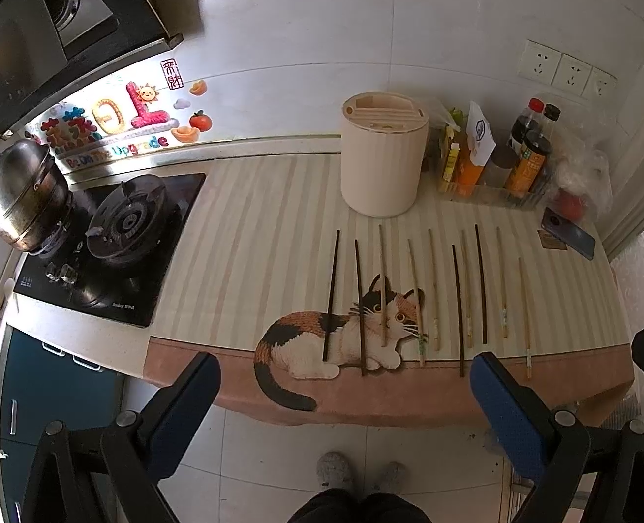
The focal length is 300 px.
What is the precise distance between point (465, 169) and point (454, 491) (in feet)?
3.88

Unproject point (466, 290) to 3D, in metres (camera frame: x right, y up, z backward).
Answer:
(0.256, -0.052, -0.493)

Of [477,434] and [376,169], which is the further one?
[477,434]

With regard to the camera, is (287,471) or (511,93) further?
(287,471)

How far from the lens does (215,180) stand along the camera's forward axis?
0.64 m

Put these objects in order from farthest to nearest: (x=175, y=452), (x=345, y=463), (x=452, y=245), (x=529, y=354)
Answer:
(x=345, y=463), (x=452, y=245), (x=529, y=354), (x=175, y=452)

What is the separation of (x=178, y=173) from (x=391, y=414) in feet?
2.26

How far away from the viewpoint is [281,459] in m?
1.00

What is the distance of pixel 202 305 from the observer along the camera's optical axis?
1.641 ft

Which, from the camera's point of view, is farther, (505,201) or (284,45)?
(505,201)

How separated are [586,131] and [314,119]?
63.0 cm

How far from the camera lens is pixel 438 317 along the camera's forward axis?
475 mm

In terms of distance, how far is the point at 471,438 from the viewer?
0.97 m

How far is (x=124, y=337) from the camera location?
475 mm

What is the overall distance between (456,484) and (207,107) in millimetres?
1480

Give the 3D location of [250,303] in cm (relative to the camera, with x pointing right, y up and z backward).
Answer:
(-12.2, -7.1, -50.2)

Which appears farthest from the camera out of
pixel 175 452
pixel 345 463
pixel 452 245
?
pixel 345 463

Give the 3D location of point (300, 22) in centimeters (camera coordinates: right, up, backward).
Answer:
(-4.8, 39.2, -38.4)

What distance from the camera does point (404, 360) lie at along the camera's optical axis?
0.45m

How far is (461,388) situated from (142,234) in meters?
0.64

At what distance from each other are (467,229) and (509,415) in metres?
0.55

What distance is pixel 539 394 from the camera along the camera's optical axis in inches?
15.17

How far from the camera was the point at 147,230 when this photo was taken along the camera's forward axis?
53.1cm
